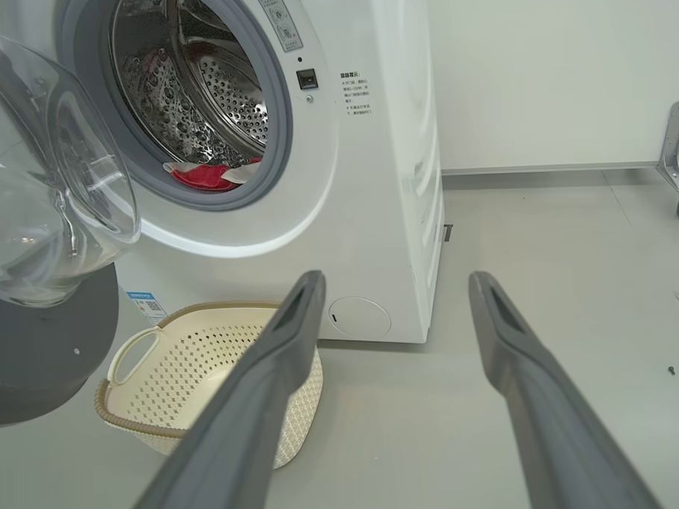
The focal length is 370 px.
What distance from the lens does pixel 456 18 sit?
0.830m

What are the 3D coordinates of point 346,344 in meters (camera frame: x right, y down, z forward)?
(0.014, 0.175, 0.706)

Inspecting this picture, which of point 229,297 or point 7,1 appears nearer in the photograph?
point 7,1

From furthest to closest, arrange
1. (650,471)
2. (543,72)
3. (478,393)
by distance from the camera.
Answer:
1. (543,72)
2. (478,393)
3. (650,471)

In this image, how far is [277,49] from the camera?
17.13 inches

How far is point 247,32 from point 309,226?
0.239m

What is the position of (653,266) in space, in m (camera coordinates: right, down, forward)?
(0.647, 0.022, 0.680)

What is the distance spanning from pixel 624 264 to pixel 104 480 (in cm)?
103.3

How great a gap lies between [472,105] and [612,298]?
578 mm

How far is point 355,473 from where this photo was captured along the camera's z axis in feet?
1.626

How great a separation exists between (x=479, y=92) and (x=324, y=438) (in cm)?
86.1

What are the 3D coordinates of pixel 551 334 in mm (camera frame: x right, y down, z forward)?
(377, 142, 607)

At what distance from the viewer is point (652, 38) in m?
0.728

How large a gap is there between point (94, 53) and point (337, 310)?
0.497 meters

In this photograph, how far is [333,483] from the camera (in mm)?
493

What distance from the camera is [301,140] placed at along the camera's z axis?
1.602ft

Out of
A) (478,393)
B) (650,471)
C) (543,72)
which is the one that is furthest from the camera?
(543,72)

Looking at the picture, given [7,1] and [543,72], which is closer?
[7,1]

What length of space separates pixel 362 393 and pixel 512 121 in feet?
2.552

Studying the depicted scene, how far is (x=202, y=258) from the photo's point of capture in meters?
0.638

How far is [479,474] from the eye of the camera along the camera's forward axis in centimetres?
45.0

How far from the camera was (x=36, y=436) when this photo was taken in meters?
0.697

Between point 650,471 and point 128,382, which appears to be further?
point 128,382
